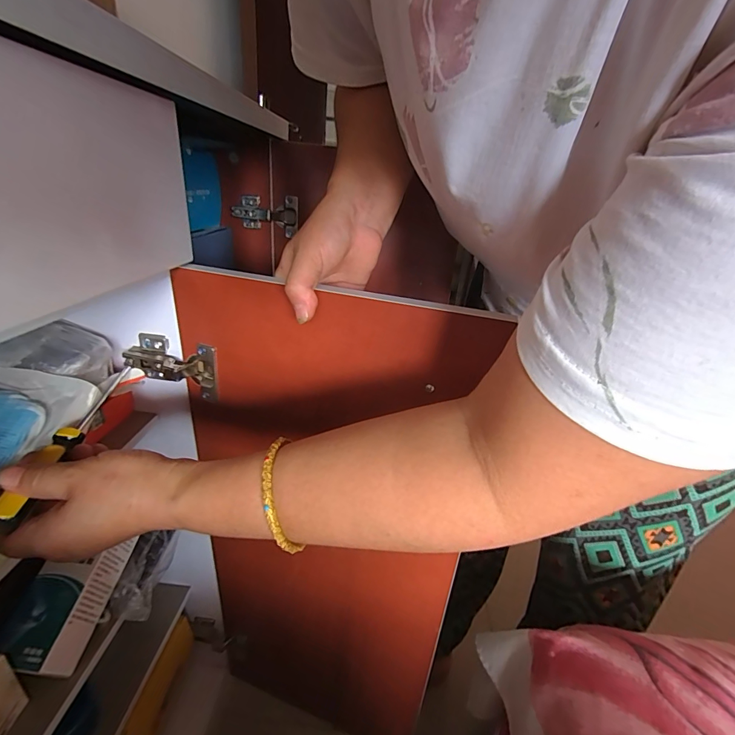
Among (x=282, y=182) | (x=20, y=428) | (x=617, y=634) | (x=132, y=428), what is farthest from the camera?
(x=282, y=182)

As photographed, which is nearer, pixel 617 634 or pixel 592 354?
pixel 592 354

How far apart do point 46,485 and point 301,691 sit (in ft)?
1.631

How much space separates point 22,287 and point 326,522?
7.34 inches

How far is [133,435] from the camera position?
37.2 cm

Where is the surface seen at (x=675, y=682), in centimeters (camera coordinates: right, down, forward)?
(22.5, 23.0, 27.7)

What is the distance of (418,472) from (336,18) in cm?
32.1

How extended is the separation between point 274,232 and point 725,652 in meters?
0.678

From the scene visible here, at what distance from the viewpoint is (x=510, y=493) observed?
154mm

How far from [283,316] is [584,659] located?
1.192 feet

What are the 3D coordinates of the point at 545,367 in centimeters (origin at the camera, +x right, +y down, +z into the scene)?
(6.4, 0.0, 13.8)

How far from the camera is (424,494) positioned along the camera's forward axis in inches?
6.65

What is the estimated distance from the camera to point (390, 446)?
0.191 metres

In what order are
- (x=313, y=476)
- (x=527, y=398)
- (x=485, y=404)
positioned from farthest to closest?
(x=313, y=476), (x=485, y=404), (x=527, y=398)

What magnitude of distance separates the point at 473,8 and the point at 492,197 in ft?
0.235

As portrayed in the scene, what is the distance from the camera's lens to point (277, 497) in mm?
204

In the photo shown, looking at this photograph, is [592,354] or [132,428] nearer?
[592,354]

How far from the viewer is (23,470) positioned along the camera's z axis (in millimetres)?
230

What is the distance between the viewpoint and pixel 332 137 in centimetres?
181.9

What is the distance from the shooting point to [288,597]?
46.5cm

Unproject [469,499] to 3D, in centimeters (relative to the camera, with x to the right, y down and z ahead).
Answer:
(4.3, 5.6, 16.1)

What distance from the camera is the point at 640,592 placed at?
426 millimetres

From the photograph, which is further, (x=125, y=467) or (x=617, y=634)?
(x=617, y=634)
